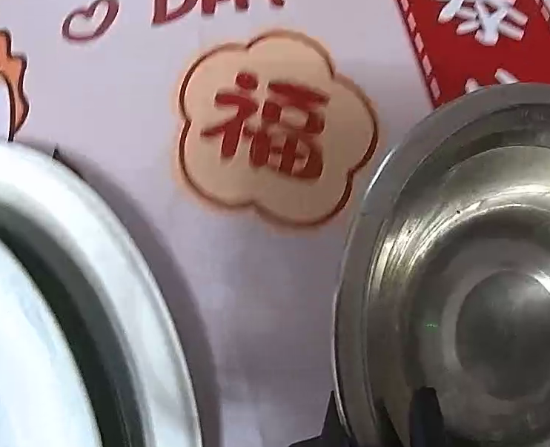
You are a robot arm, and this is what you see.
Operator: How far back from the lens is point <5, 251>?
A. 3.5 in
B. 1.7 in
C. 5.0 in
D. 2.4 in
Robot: C. 5.0 in
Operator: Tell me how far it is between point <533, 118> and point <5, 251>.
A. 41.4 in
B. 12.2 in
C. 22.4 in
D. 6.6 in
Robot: D. 6.6 in
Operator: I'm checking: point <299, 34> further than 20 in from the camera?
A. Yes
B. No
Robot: B. No
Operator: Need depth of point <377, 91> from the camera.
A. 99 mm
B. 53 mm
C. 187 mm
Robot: C. 187 mm
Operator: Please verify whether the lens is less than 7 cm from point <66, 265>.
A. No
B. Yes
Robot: A. No
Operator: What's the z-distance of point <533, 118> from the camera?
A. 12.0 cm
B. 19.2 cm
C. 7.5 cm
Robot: A. 12.0 cm
